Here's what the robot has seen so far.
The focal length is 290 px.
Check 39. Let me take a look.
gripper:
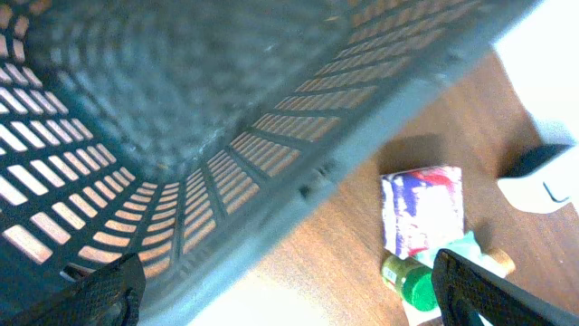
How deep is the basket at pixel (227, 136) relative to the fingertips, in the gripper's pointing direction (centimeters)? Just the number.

29.1

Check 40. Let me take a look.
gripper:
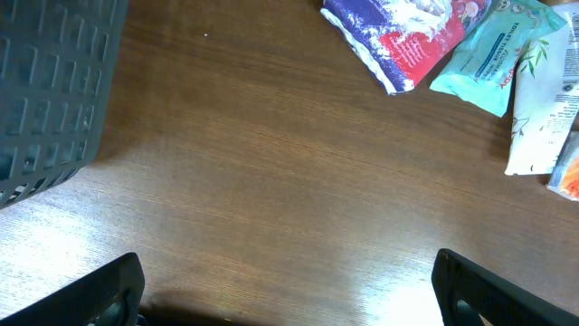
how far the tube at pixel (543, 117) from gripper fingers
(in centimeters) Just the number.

36.8

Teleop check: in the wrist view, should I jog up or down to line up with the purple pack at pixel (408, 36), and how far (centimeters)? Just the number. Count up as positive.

5.8

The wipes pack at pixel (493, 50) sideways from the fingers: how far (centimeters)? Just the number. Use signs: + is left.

-21.8

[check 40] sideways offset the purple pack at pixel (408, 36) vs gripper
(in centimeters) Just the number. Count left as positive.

-11.6

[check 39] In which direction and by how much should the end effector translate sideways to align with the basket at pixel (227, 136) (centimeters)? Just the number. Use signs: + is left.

8.2

